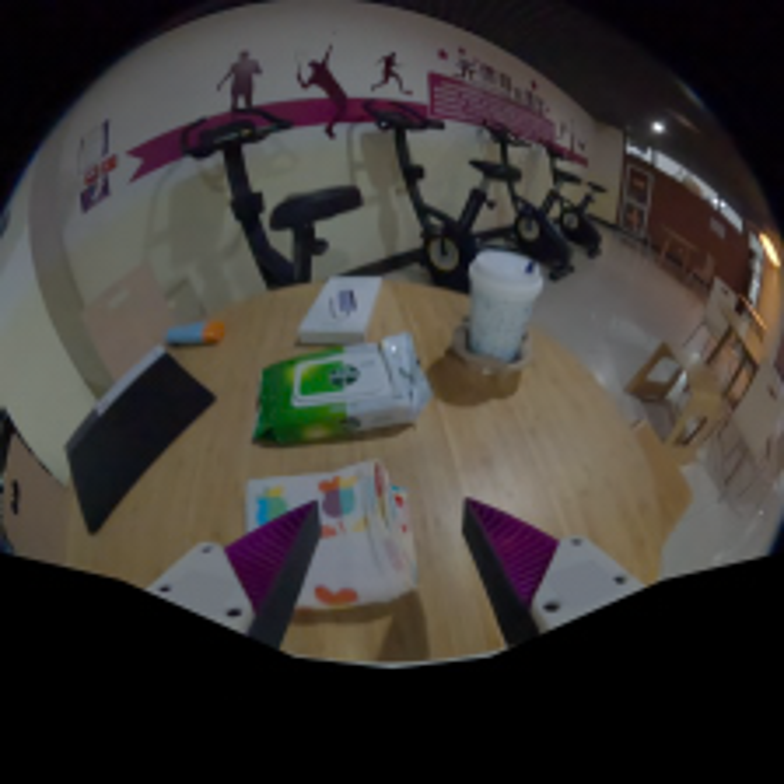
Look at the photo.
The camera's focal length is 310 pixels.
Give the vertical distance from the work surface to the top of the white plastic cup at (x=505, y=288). 154 millimeters
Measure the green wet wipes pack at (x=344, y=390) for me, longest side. 196 millimeters
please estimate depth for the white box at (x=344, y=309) 485 millimeters
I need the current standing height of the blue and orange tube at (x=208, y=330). 22 millimeters
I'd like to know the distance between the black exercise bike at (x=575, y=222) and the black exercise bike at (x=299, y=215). 3888 millimeters
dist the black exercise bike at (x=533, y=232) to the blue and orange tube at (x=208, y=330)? 2924 millimeters
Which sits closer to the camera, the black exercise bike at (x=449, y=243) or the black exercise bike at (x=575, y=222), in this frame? the black exercise bike at (x=449, y=243)
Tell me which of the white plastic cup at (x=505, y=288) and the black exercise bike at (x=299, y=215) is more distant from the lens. the black exercise bike
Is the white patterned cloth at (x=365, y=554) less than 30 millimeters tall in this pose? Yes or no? no
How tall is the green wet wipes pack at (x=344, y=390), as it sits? 46 millimeters
